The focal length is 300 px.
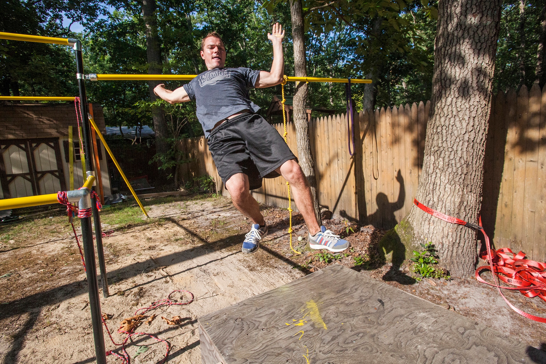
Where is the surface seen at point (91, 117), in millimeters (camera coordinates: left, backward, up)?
(2499, -4103, 891)

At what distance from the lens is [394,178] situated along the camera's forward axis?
399 centimetres

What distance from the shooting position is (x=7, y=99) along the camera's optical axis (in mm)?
3513

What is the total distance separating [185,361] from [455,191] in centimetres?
267

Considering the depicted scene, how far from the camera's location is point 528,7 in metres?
17.7

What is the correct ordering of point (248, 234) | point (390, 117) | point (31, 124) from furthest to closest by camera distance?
point (31, 124) → point (390, 117) → point (248, 234)

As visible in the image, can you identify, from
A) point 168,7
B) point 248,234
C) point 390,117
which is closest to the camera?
point 248,234

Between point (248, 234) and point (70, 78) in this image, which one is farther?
point (70, 78)

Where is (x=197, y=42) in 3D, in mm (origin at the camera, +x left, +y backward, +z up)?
(3206, -12650, 5885)

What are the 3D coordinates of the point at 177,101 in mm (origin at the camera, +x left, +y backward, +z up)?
(868, -2708, 732)

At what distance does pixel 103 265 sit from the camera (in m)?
2.44

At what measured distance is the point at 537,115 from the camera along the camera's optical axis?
8.83 feet

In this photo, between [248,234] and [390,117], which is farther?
[390,117]

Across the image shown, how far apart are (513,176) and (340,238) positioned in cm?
198

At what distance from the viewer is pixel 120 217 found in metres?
5.98

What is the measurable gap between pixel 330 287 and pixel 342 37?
70.9 feet

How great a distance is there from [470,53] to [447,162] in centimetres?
98

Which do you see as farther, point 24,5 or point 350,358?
point 24,5

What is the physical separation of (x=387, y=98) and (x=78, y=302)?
11255 mm

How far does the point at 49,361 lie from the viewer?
1951mm

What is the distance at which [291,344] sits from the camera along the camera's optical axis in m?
1.45

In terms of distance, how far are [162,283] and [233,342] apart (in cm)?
177

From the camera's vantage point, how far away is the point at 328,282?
2.00 metres
